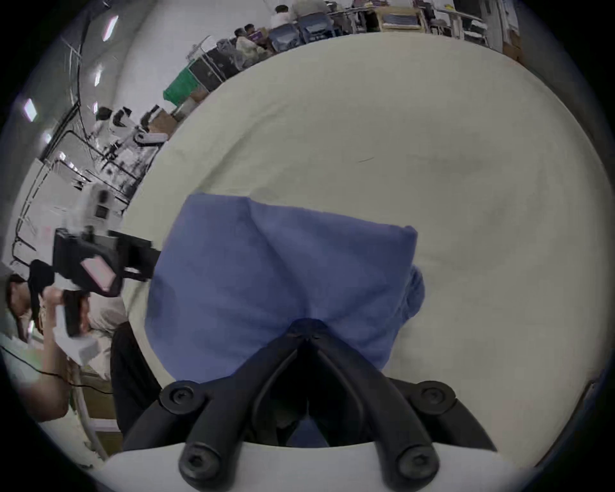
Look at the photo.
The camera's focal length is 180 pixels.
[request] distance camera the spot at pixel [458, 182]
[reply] About 114 mm.
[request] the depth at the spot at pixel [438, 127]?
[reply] Approximately 137 mm.
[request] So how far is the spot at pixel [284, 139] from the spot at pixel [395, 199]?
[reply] Roughly 170 mm.
